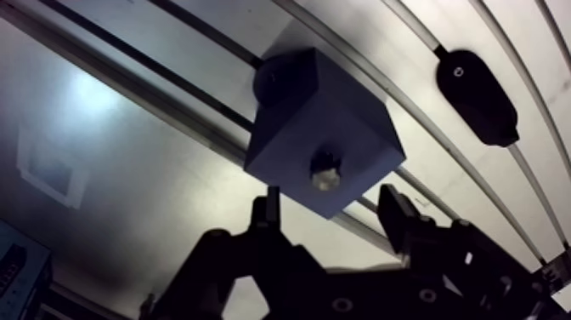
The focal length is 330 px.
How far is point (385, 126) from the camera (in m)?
0.204
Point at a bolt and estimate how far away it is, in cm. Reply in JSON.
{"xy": [325, 173], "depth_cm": 18.8}
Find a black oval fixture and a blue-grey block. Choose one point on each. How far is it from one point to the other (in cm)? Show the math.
Black oval fixture: at (476, 96), depth ≈ 21.8 cm
Blue-grey block: at (316, 119), depth ≈ 18.1 cm
Gap across the image ≈ 13.9 cm
Depth gap = 21.8 - 18.1 = 3.7 cm
Distance = √(gap across the image² + depth gap²) = √(13.9² + 3.7²) = 14.4 cm
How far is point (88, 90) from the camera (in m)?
0.241
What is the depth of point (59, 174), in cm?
30.9
